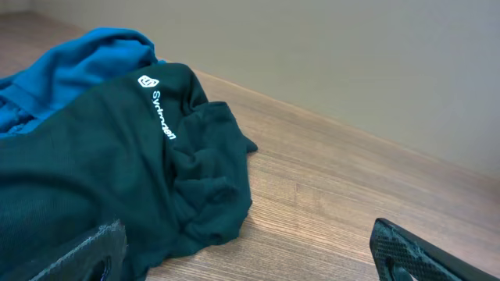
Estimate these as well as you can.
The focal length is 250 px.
Input: What's the offset between my fingertips and the blue garment @ x=112, y=51, per axis of my own frame?
1) left: 17.5 cm, then up: 3.4 cm, then forward: 26.4 cm
2) left: 17.5 cm, then down: 3.4 cm, then forward: 26.4 cm
3) right: 17.5 cm, then up: 3.4 cm, then forward: 26.4 cm
4) right: 17.5 cm, then down: 3.4 cm, then forward: 26.4 cm
Output: 1
Input: how much further does the gripper need to advance to be level with the black cloth @ x=133, y=158
1) 6.3 cm
2) 13.3 cm
3) 2.9 cm
Output: 2
Input: How far should the hand move laterally to line up with the black cloth @ x=133, y=158?
1) left: 10.9 cm
2) right: 10.9 cm
Output: 1
